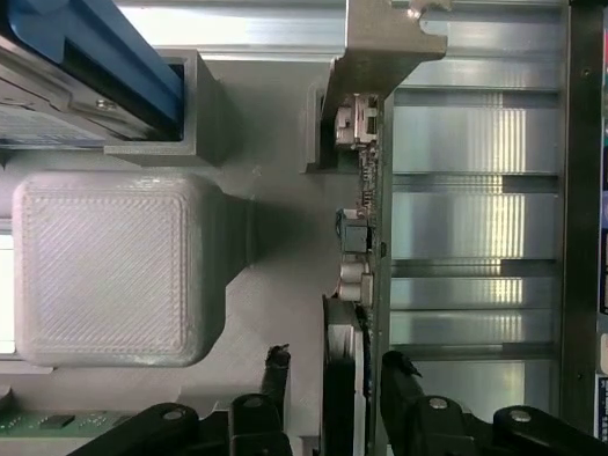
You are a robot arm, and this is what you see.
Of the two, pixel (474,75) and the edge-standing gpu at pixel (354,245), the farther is pixel (474,75).
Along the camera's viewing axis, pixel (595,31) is 0.190 m out.
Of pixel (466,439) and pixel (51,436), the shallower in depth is pixel (466,439).
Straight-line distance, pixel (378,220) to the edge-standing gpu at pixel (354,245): 0.012 m.
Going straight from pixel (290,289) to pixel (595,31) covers 0.174 m.
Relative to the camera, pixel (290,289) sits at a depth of 0.206 m.
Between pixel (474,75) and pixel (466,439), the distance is 0.172 m.
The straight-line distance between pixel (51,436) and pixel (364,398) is 0.130 m.
